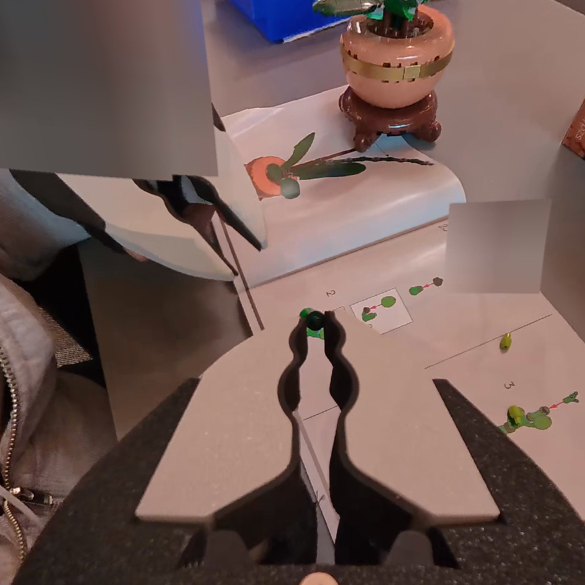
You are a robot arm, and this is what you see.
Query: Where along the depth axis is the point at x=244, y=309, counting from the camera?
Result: 23.6 cm
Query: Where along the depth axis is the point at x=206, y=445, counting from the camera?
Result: 7.3 cm
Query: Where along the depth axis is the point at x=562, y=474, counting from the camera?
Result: 15.6 cm
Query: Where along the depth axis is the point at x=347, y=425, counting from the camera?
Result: 7.6 cm
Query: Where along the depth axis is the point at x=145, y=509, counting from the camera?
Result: 6.1 cm
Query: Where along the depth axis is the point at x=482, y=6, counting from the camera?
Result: 46.1 cm
